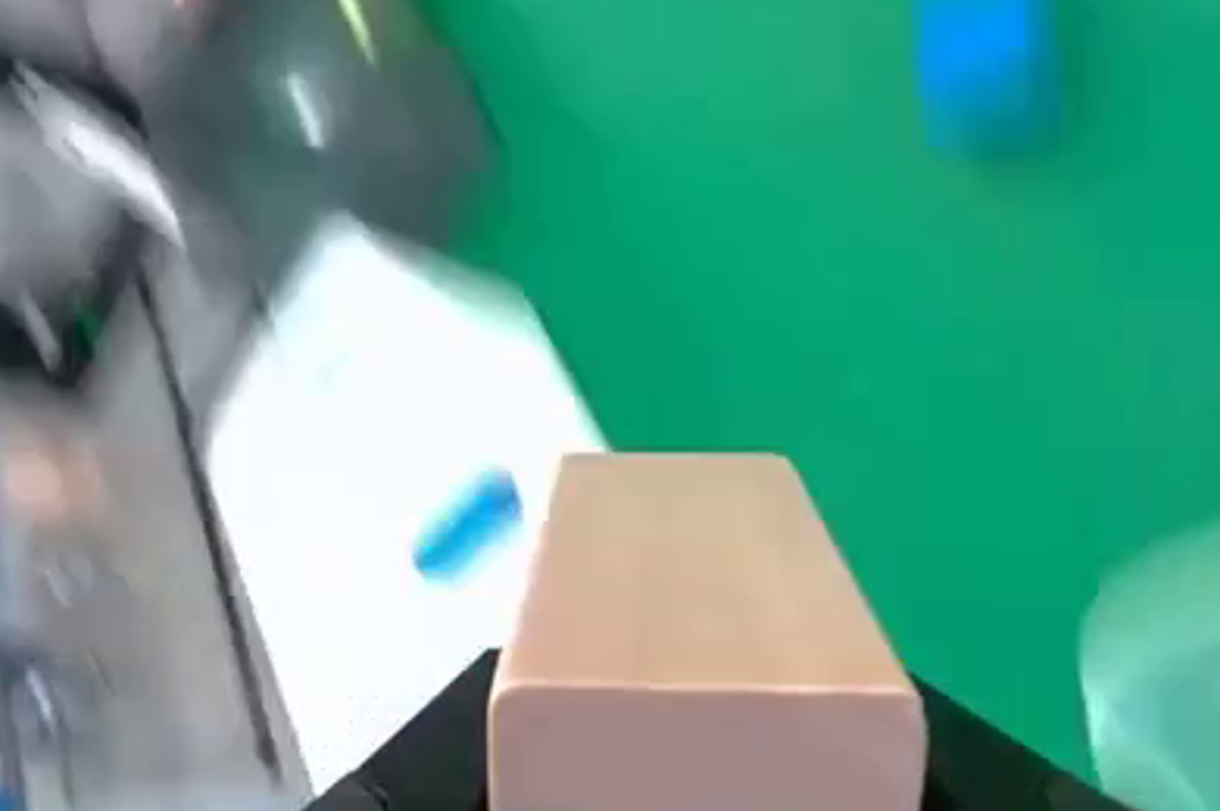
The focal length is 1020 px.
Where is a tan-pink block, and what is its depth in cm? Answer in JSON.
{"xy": [706, 722], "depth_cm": 6.9}
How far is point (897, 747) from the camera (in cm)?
6.9
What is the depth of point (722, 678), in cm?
7.0
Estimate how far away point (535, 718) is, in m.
0.070
